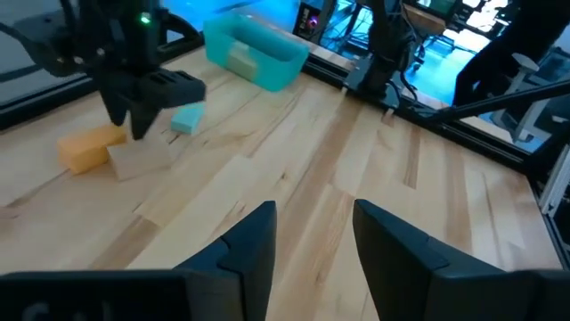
Input: After a left-right flip of the picture, where would the orange block at column 82, row 147 sit relative to the light blue block at column 184, row 120: left or right?
Output: Right
Input: Seen by the camera, which item is not farther right, the orange block at column 82, row 147 or the light blue block at column 184, row 120?
Output: The orange block
